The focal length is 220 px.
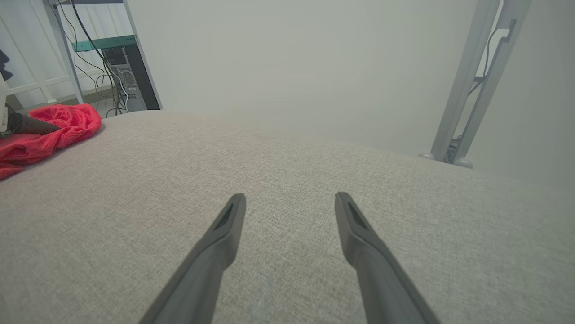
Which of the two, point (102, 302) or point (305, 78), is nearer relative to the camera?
point (102, 302)

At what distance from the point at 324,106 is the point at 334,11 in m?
0.199

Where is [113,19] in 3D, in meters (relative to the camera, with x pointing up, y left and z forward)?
(1.557, 1.687, 2.069)

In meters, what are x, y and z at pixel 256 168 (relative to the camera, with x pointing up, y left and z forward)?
(0.011, 0.032, 0.228)

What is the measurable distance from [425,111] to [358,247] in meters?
0.504

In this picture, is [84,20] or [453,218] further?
[84,20]

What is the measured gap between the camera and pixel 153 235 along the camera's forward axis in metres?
0.156

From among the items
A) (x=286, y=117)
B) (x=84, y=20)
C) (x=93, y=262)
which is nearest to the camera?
(x=93, y=262)

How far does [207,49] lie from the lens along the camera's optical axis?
0.653 m

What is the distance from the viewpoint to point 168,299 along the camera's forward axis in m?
0.057

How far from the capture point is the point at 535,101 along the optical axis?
371mm

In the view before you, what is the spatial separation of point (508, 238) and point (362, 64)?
17.43 inches

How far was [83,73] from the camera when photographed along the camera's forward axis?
1.975 metres

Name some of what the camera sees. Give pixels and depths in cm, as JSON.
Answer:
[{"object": "pale wall", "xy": [292, 58], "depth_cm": 54.5}, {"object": "garment", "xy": [67, 123], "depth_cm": 32.1}, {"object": "computer tower", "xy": [126, 77], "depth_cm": 140.3}]

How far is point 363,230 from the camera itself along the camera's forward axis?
0.080 m

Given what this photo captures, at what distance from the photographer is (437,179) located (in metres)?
0.211

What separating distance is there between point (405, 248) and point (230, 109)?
0.707 meters

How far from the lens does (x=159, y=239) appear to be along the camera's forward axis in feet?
0.503
